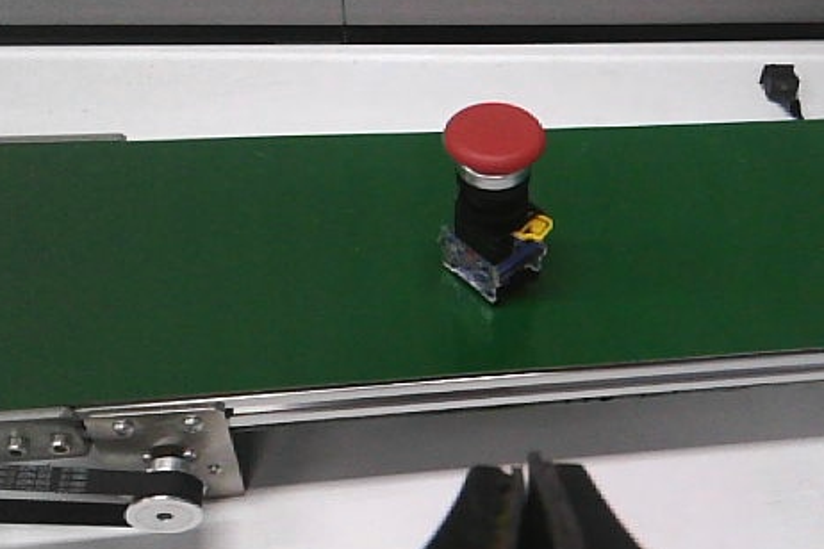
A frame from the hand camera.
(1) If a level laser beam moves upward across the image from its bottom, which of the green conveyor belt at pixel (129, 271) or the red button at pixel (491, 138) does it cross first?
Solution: the green conveyor belt
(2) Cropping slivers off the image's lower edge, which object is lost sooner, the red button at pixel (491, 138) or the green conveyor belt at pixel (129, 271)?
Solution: the green conveyor belt
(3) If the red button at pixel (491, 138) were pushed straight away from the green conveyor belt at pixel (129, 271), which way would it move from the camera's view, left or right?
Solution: right
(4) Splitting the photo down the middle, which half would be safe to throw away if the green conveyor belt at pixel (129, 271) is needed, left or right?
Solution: right
